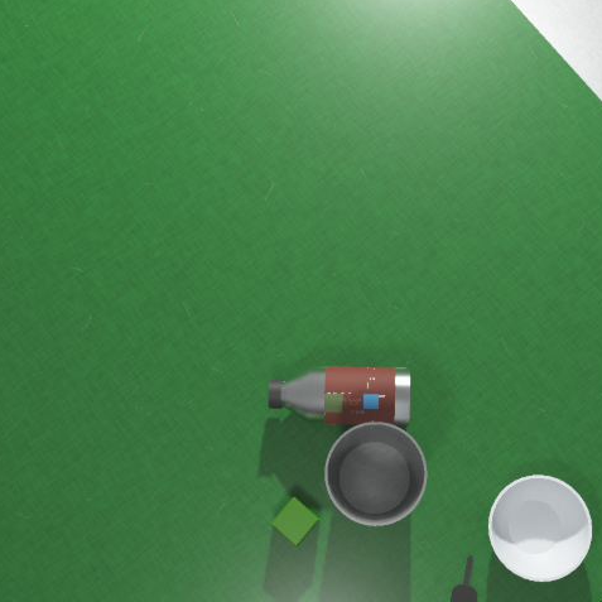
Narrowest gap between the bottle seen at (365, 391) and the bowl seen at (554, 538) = 115 millimeters
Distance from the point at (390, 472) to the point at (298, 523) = 111 millimeters
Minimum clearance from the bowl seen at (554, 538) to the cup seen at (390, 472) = 80 millimeters
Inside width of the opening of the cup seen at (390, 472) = 89 millimeters
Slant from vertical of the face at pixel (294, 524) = 90°
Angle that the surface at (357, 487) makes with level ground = 0°
